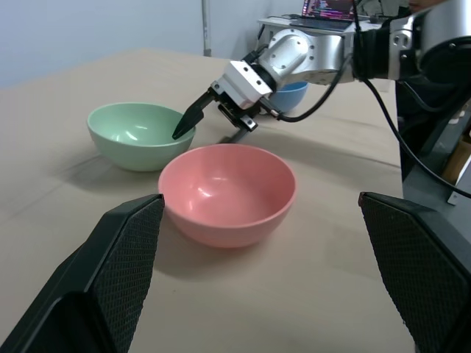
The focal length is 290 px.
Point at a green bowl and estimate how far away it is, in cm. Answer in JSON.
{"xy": [131, 132], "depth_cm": 40.6}
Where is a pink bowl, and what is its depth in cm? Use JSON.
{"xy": [229, 193], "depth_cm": 33.0}
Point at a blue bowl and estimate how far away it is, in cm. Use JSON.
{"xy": [290, 95], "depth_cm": 47.4}
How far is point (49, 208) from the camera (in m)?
0.309
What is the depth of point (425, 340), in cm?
6.8
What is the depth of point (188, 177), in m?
0.315
